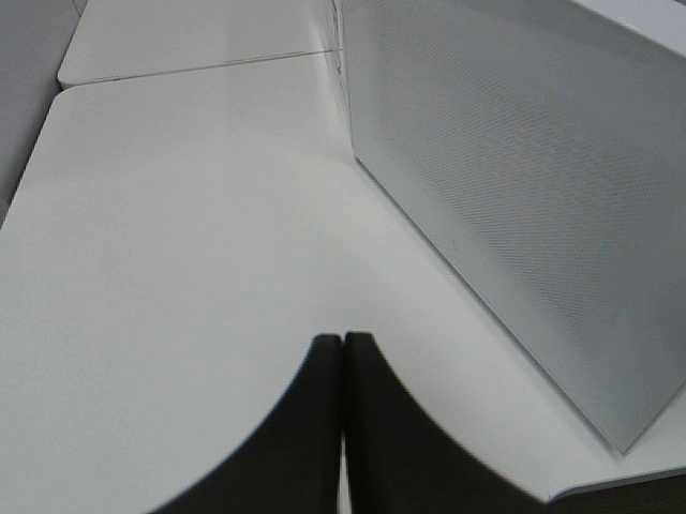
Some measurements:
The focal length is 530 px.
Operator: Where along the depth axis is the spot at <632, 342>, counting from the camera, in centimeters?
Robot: ~28.3 centimeters.
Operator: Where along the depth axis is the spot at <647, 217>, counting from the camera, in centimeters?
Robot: ~24.2 centimeters.
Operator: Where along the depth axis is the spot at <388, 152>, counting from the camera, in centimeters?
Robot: ~47.5 centimeters.
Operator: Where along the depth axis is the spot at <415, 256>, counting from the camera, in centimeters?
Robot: ~46.3 centimeters.
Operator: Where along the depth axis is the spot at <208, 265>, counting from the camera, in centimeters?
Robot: ~47.8 centimeters.
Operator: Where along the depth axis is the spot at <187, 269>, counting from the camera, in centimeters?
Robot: ~47.6 centimeters.
